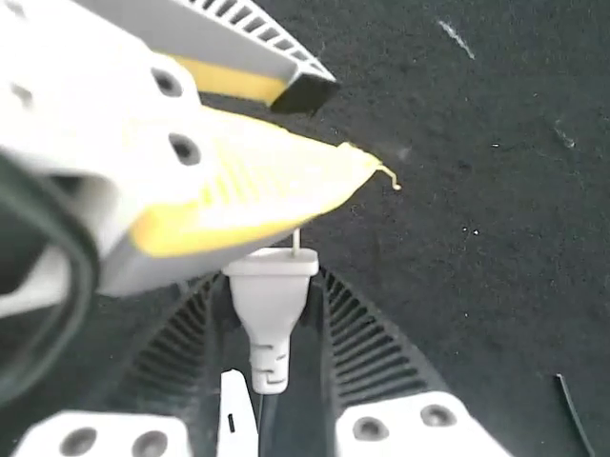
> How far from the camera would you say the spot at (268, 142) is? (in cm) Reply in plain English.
The camera's distance to the spot at (268, 142) comes out to 7.8 centimetres.
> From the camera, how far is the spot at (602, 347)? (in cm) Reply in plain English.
The camera is separated from the spot at (602, 347) by 22.7 centimetres.
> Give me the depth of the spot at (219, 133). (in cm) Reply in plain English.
Relative to the camera, the spot at (219, 133) sits at a depth of 7.1 centimetres.
